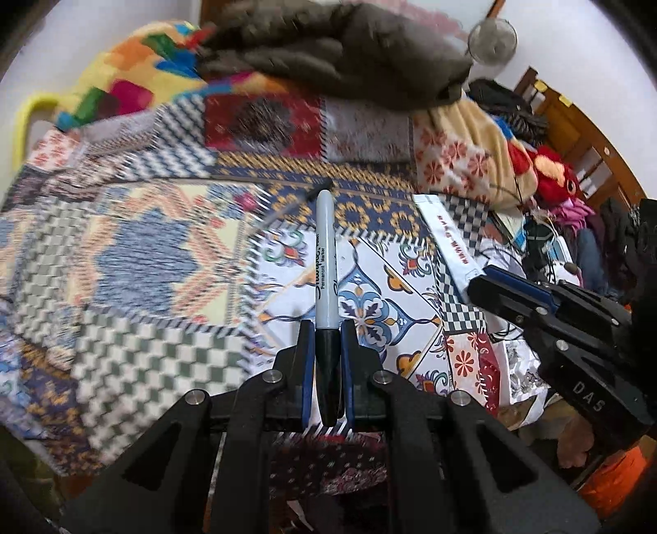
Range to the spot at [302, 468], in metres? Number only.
0.195
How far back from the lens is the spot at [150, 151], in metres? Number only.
0.278
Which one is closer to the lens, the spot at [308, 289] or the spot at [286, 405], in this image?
spot at [286, 405]
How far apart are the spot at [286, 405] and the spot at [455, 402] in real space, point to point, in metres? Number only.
0.053
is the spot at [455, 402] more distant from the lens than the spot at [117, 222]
No
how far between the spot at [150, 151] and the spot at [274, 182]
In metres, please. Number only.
0.211
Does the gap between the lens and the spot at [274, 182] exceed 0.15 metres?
Yes
